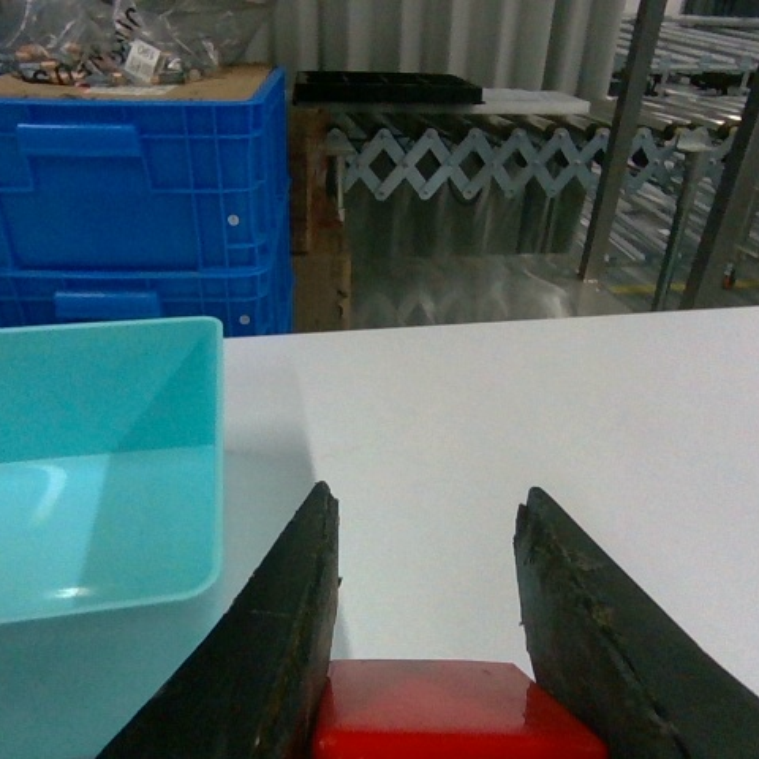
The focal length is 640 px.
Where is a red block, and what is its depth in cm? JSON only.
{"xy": [386, 710], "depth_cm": 7.2}
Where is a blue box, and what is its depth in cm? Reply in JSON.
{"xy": [52, 185], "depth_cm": 57.5}
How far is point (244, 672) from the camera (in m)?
0.06
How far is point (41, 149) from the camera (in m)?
0.55
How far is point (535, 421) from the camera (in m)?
0.51
